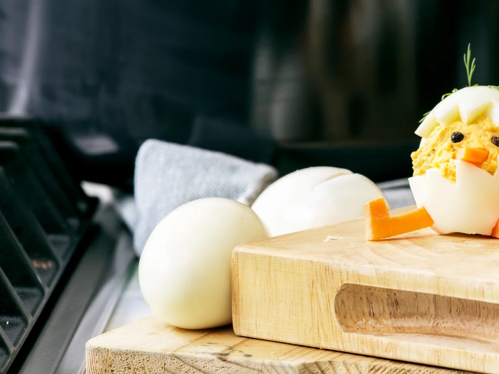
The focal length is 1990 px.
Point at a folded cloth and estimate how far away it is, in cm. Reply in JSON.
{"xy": [188, 181], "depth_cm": 102.1}
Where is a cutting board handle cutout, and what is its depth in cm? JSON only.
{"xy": [434, 320], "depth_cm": 85.6}
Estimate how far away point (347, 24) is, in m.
1.06
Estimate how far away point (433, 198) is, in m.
0.89
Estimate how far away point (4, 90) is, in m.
1.15
